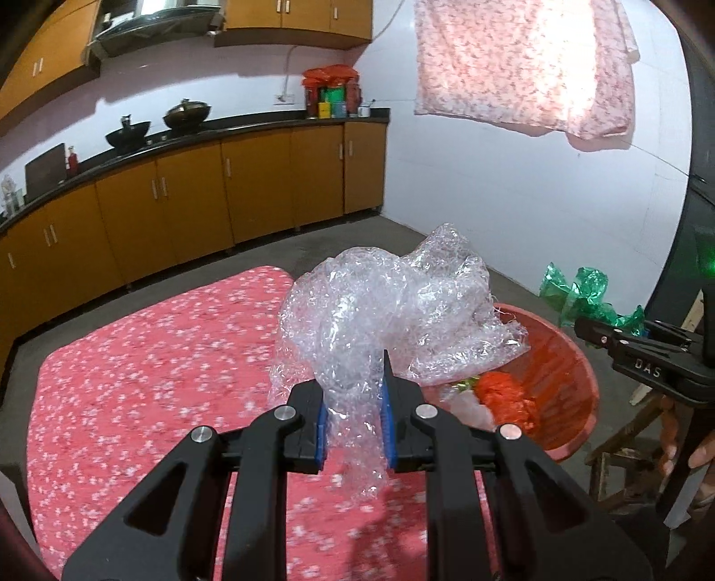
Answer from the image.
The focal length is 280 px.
[INFO] measured distance the surface at x=408, y=179 to the surface at x=249, y=420: 6 feet
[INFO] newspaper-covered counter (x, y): no newspaper-covered counter in this image
[INFO] pixel of the dark counter: x=250, y=127
